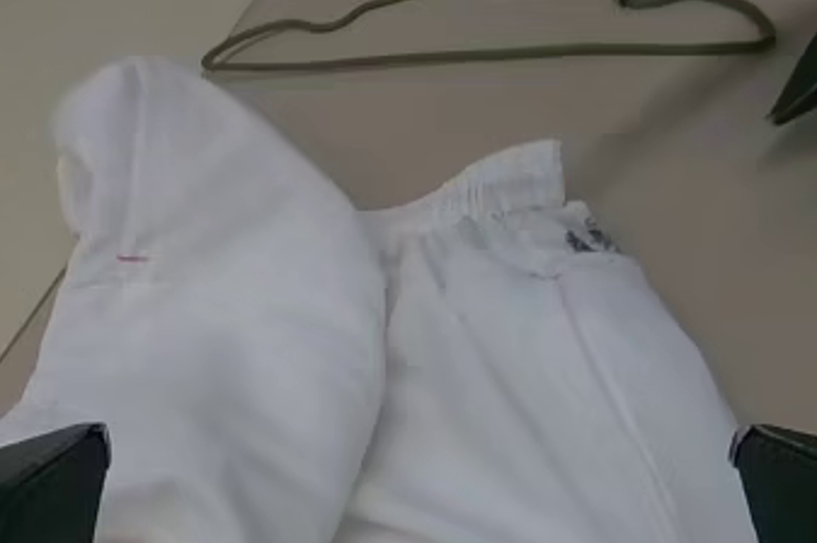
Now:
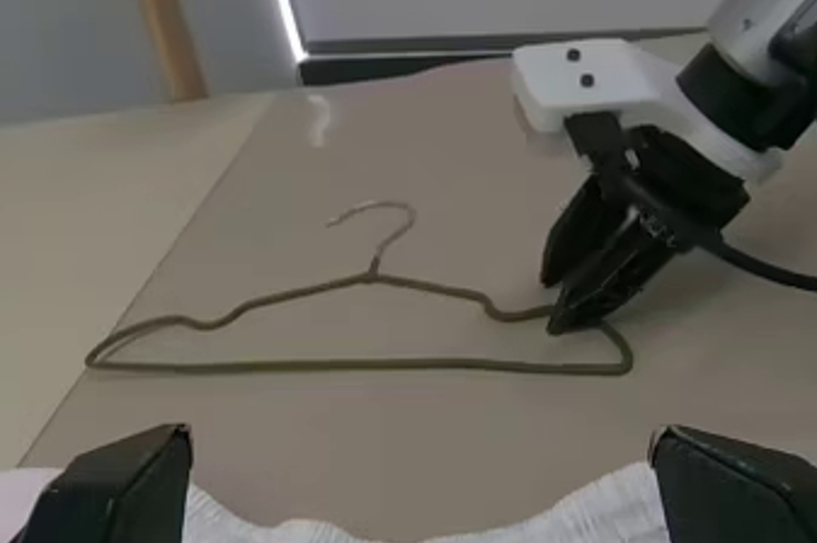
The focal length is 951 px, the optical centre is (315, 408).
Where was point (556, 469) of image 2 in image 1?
[685, 141]
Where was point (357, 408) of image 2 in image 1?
[479, 94]
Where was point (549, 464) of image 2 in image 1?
[678, 137]
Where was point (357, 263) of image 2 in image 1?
out of view
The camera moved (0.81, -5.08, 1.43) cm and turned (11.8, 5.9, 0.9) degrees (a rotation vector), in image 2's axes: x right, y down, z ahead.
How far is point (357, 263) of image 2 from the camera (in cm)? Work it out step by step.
In image 1: out of view, so can't triangulate
Depth ≈ 52.8 cm
